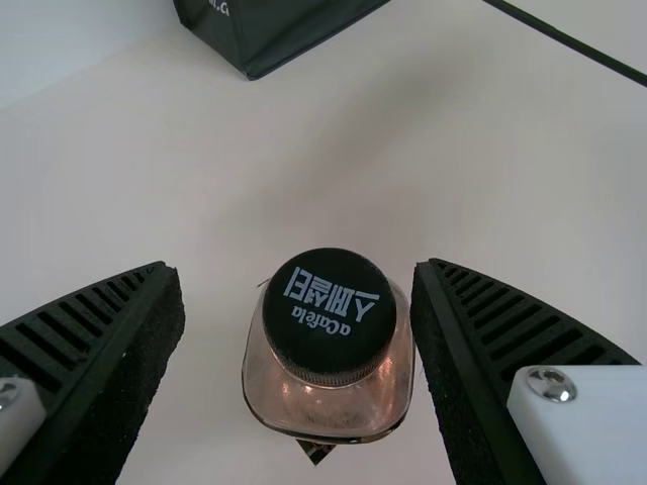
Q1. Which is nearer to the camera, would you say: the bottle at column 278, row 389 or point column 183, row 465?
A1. the bottle at column 278, row 389

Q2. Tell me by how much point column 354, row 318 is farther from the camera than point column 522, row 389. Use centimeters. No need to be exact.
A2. 5cm

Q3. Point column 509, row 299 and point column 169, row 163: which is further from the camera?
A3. point column 169, row 163

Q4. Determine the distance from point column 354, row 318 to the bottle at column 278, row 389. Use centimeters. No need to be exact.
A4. 4cm

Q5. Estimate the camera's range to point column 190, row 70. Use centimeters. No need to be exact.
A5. 41cm

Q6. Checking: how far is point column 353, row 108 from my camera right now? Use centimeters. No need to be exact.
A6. 38cm

